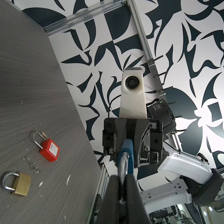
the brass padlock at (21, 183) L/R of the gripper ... Left.
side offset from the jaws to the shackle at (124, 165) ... 0.3 cm to the right.
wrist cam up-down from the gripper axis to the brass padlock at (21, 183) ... 14.0 cm down.
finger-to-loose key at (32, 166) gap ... 29.0 cm.
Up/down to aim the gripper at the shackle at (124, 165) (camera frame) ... Up.
